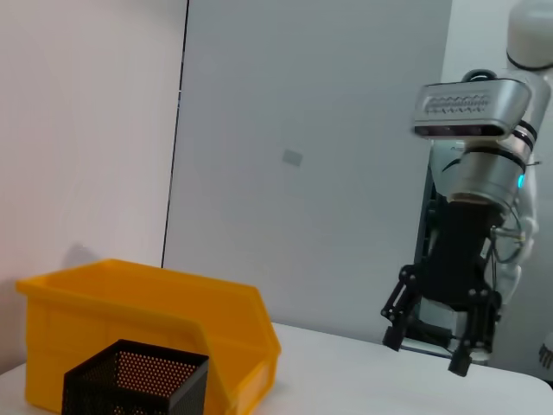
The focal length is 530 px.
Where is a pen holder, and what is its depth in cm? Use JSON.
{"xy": [134, 380], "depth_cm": 39.6}
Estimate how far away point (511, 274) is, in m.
2.173
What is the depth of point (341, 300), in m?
0.825
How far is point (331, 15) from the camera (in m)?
0.797
